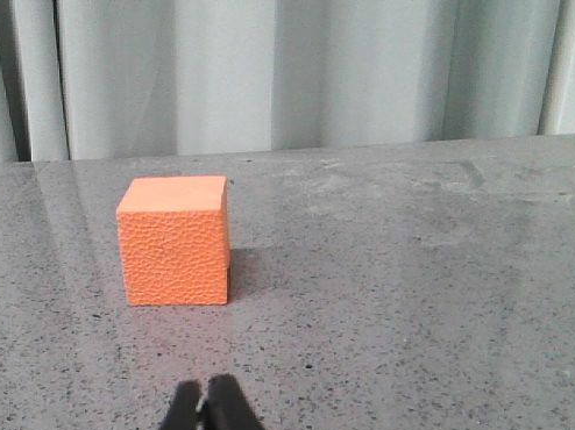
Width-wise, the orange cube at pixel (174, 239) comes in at 0.062 m.
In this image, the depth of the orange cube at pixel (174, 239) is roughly 0.319 m.
